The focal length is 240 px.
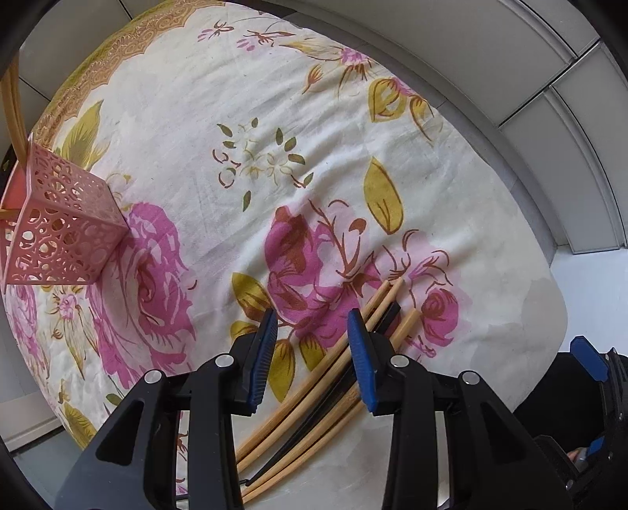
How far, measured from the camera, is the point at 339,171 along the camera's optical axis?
5.86 inches

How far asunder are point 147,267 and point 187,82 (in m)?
0.169

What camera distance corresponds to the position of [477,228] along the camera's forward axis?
0.145 meters

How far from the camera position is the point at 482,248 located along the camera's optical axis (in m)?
0.144

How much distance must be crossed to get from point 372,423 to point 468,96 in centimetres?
65.4

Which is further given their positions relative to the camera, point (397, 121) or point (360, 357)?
point (397, 121)

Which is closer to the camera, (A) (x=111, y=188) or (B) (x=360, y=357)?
(B) (x=360, y=357)

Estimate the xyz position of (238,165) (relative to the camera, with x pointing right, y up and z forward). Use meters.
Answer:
(-0.051, 0.062, 0.150)

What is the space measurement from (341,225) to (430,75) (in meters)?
0.619

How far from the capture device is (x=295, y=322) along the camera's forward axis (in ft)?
0.469

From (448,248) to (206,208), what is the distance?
6.44 inches

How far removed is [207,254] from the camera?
0.147 meters

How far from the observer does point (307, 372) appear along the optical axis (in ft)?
0.463

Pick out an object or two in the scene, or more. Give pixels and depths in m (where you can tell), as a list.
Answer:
- floral tablecloth [274,137]: 0.151 m
- pink perforated holder [59,232]

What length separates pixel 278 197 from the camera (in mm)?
148

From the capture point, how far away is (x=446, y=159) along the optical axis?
14.9 centimetres

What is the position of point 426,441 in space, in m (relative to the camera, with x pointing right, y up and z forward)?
(0.028, -0.046, 0.042)
